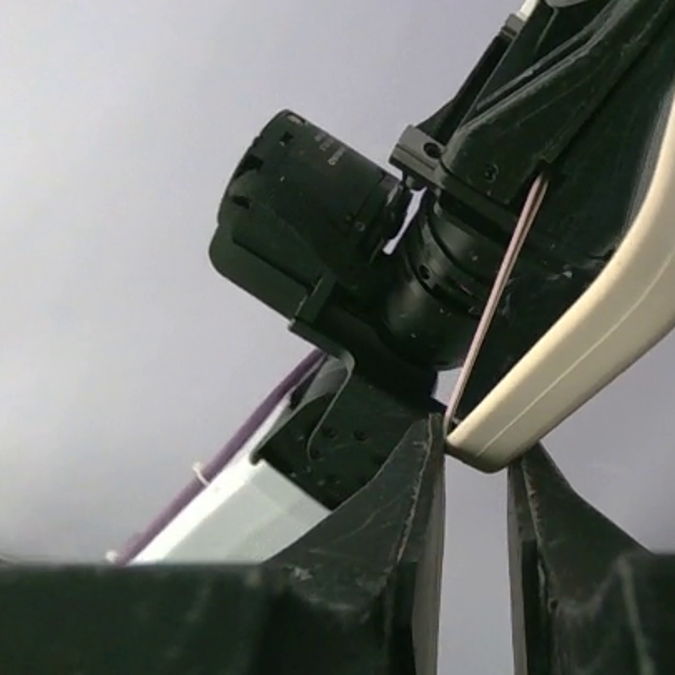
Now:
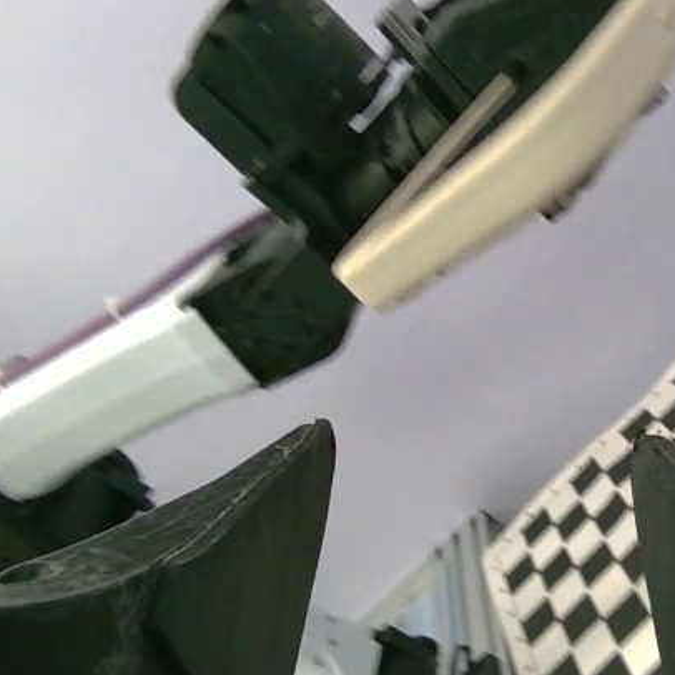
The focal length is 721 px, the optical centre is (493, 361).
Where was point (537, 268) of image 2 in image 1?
hidden
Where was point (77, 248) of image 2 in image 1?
[187, 419]
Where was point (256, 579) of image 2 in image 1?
on the gripper
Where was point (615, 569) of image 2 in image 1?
out of view
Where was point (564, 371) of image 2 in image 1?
out of view
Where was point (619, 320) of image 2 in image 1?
out of view
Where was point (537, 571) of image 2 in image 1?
out of view
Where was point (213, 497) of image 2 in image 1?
on the gripper
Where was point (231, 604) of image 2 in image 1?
on the gripper
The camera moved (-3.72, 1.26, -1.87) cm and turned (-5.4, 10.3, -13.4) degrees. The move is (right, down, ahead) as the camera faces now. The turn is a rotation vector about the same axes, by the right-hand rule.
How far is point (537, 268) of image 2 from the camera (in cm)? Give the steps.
In image 1: hidden, so can't triangulate
Depth ≈ 74.3 cm
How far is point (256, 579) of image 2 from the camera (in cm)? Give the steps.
In image 1: it moves with the camera, so can't triangulate
Depth ≈ 10.3 cm
